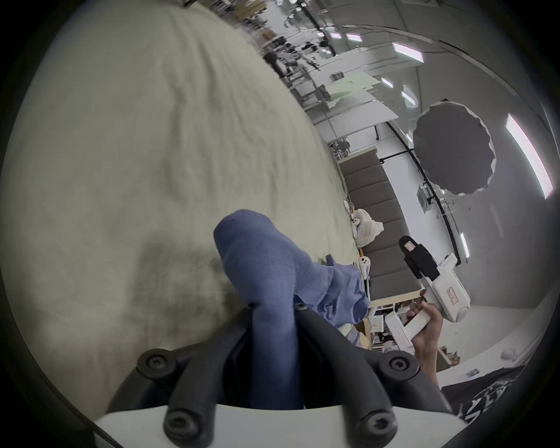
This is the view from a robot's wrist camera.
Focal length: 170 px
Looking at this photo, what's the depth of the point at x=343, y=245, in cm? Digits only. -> 53.3
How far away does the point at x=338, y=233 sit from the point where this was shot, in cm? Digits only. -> 51.5
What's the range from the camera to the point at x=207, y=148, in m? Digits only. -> 0.136
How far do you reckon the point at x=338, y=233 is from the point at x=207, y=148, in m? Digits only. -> 0.469
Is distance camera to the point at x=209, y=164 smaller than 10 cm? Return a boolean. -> False
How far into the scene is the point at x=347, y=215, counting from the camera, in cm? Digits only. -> 81.8
